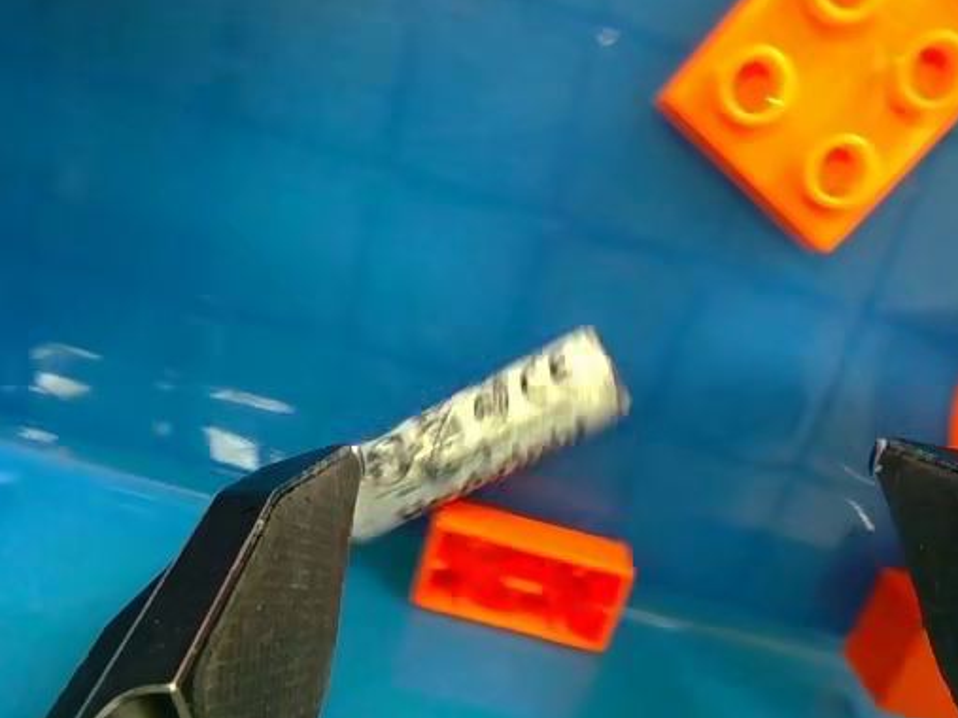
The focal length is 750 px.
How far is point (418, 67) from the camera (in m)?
0.106
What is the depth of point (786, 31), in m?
0.096
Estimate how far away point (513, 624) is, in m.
0.123
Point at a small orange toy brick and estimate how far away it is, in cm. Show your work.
Position in the image: (522, 577)
Edge pixels: (423, 549), (624, 602)
Apparent span = √((624 - 423)² + (602 - 549)²) = 208 px
True span ≈ 3.4 cm
Distance from the camera = focal length · true span / apparent span = 750 · 3.4 / 208 = 12.3 cm
